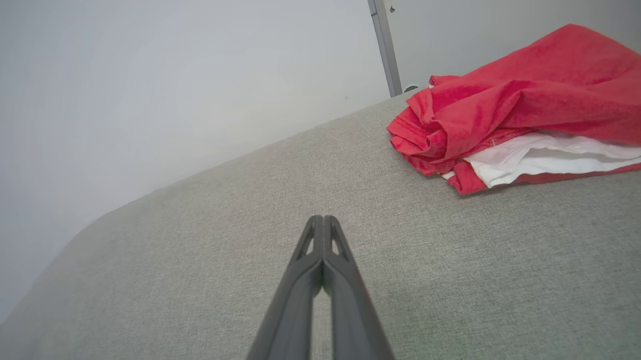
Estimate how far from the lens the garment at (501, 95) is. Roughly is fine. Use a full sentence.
The garment at (501, 95) appears at a camera distance of 20 centimetres.
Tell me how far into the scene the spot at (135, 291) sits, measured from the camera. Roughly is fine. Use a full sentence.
In camera coordinates, the spot at (135, 291) has a depth of 29 centimetres.
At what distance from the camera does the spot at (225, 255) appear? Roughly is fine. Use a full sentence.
From the lens, the spot at (225, 255) is about 26 centimetres away.
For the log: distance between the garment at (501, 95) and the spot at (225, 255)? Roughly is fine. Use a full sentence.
The distance from the garment at (501, 95) to the spot at (225, 255) is 30 centimetres.
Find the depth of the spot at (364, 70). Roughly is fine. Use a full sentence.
The spot at (364, 70) has a depth from the camera of 58 centimetres.
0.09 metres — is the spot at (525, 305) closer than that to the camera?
No
